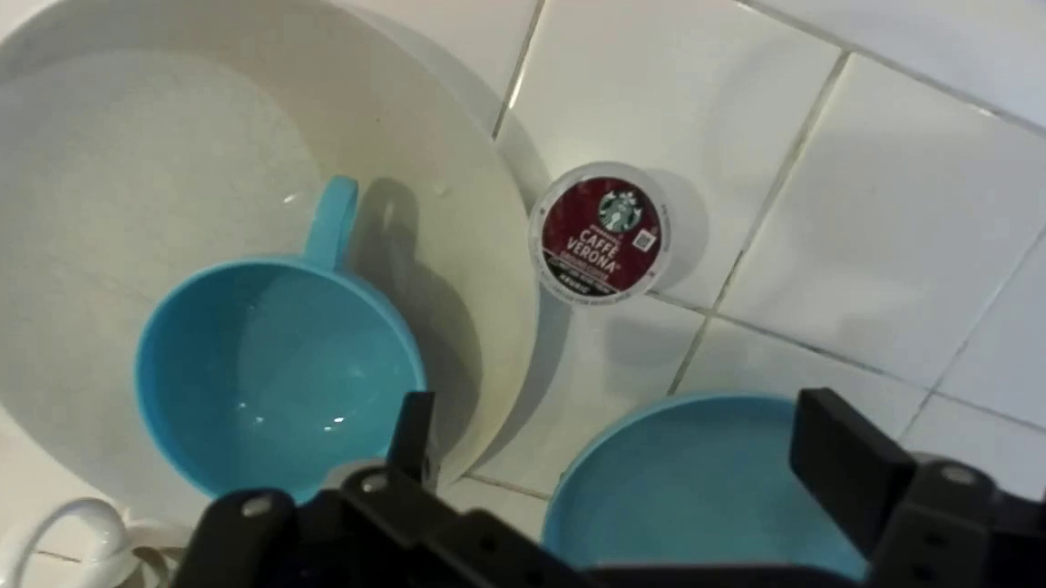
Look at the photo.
the lid at x=598, y=230 width (cm): 4.7
depth to the lid at x=598, y=230 (cm): 22.5
the light-blue cup at x=279, y=361 z-depth (cm): 27.9
